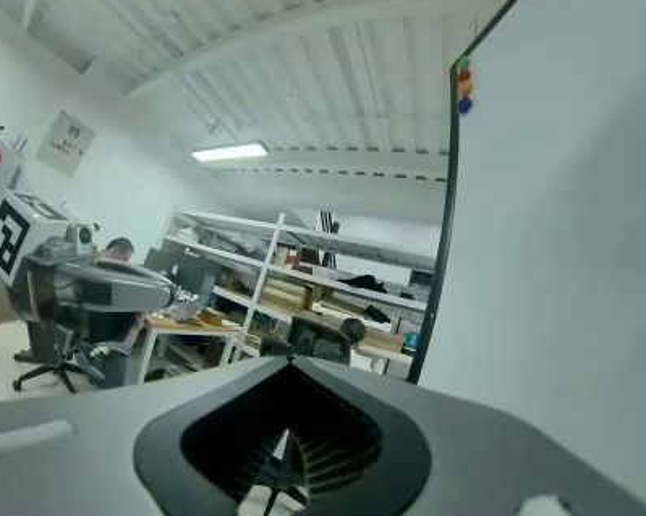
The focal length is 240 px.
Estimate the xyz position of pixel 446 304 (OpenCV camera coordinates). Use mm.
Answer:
(150, 58, 285)

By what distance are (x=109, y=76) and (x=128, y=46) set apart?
0.611 metres

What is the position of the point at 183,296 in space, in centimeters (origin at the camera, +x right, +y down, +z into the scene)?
(-129.2, 38.4, 205.3)

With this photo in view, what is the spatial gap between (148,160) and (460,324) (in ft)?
11.408

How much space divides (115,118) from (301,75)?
220.3 cm

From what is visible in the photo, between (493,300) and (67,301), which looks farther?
(493,300)

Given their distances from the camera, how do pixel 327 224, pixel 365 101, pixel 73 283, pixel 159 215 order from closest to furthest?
1. pixel 73 283
2. pixel 365 101
3. pixel 159 215
4. pixel 327 224

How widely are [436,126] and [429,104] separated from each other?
257 millimetres

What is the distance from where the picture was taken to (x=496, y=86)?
0.848 ft

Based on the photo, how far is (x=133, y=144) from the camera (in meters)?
2.219

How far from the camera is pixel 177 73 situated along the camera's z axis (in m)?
1.556

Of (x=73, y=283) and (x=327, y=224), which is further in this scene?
(x=327, y=224)

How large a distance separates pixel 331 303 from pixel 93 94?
10.951ft

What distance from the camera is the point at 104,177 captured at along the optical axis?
1995 mm

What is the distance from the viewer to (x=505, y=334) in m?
0.198

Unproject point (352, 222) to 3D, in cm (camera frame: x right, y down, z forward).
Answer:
(59.4, -71.3, 489.3)

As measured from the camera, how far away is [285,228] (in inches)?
92.87

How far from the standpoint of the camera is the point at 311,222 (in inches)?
179.41

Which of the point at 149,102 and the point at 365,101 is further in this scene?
the point at 149,102

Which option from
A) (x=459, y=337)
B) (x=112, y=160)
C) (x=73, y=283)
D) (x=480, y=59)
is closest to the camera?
(x=73, y=283)

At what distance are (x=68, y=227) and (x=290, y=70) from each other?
2.079 m

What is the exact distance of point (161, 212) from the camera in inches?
111.48

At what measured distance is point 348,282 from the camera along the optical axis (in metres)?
2.083
